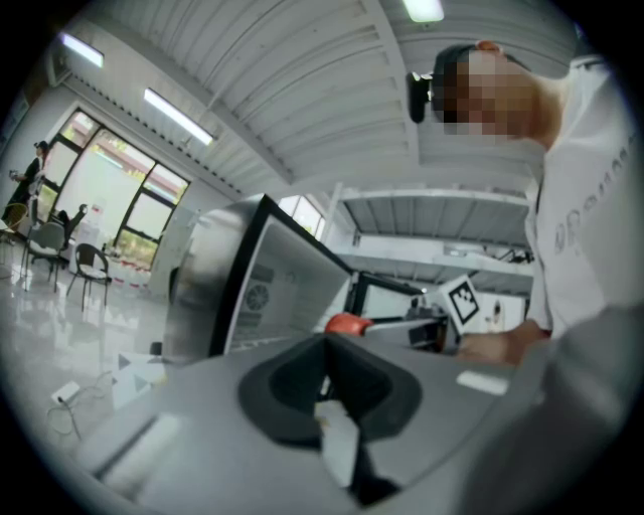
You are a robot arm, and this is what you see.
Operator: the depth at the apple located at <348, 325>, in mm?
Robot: 178 mm
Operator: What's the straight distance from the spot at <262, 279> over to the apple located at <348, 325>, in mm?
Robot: 350 mm
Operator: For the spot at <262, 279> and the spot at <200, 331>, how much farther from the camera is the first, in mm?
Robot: 281 mm
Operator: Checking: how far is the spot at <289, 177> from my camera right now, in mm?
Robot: 2381 mm
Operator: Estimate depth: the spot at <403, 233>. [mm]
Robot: 1332 mm
